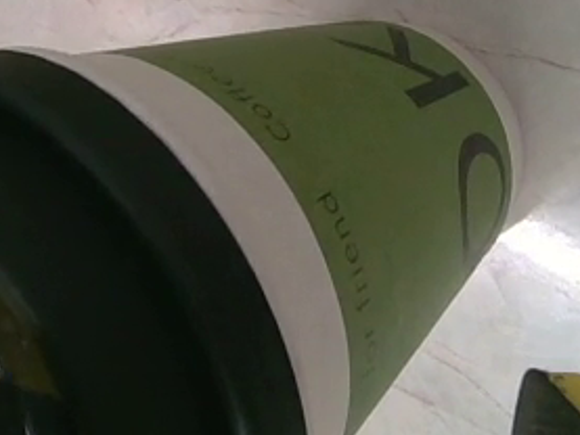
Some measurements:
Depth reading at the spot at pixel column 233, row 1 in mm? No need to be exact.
222 mm.
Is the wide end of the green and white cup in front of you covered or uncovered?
Covered
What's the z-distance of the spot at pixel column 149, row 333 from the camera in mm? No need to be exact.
94 mm.
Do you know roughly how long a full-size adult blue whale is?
About 25 to 30 metres
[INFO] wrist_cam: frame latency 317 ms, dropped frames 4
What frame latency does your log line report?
The log line reports a frame latency of 317 ms.
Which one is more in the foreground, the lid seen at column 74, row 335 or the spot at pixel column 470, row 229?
The lid seen at column 74, row 335.
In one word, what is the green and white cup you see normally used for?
Drinking
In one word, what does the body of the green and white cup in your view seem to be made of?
Paper
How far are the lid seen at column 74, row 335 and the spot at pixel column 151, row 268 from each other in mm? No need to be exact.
12 mm.
